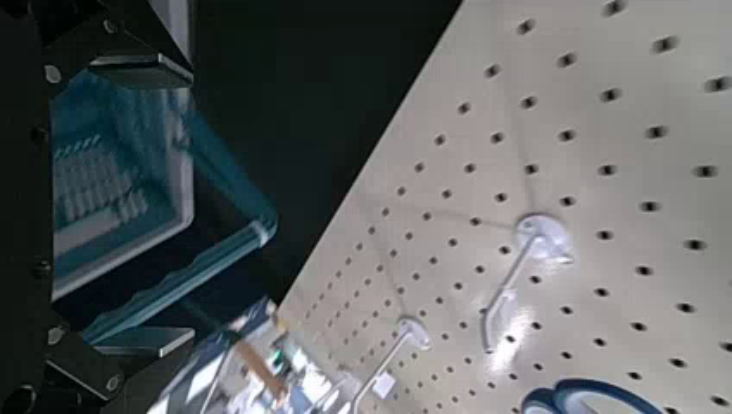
Give a pixel on the teal handle, and its distance along the optical axis in mm. -> (235, 178), 270 millimetres
